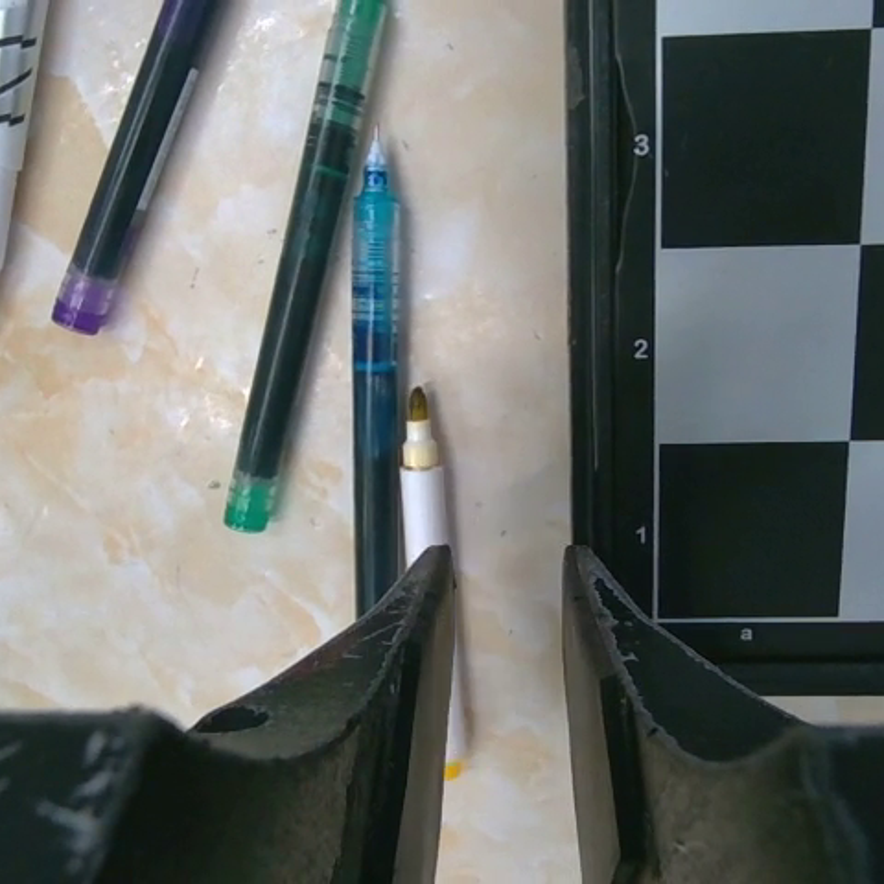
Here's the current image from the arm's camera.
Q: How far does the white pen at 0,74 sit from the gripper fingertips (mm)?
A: Distance is 136 mm.
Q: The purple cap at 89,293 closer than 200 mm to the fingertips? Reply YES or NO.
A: YES
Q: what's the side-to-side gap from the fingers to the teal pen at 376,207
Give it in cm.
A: Best guess: 3 cm left.
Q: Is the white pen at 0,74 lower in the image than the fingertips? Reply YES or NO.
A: NO.
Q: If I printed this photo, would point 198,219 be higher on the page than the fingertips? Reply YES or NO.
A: YES.
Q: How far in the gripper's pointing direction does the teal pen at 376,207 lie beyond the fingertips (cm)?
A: 6 cm in the pointing direction.
